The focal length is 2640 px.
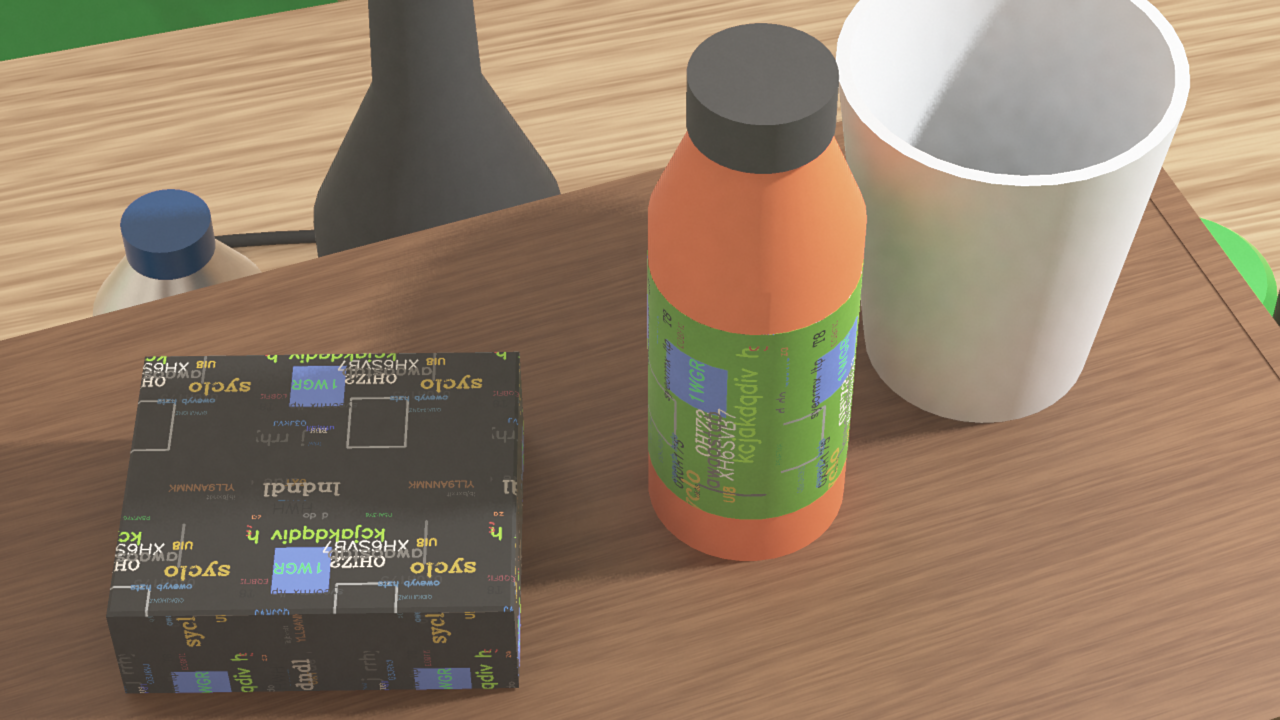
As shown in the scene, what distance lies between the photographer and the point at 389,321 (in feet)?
2.12

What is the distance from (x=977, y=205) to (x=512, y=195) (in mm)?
247

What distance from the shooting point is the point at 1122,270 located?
658 mm

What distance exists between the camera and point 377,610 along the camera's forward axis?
0.55m

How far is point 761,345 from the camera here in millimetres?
544

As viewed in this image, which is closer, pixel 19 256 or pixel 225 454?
pixel 225 454

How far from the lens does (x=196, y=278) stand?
883mm

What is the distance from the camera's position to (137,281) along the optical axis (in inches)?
34.79

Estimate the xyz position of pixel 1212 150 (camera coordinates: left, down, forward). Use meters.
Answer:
(-0.237, -0.087, 1.092)

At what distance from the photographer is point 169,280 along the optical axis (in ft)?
2.89

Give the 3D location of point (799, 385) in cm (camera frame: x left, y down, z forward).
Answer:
(-3.4, 0.5, 55.6)

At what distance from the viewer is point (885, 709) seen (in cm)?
57.0

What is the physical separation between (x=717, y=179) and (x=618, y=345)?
12.4 centimetres

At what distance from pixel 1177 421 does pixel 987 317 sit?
65 mm

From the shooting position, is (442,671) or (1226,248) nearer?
(442,671)

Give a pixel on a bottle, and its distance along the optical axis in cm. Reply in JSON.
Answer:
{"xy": [753, 300], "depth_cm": 53.4}

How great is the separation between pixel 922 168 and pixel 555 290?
12.8 cm

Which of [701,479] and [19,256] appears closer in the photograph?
[701,479]
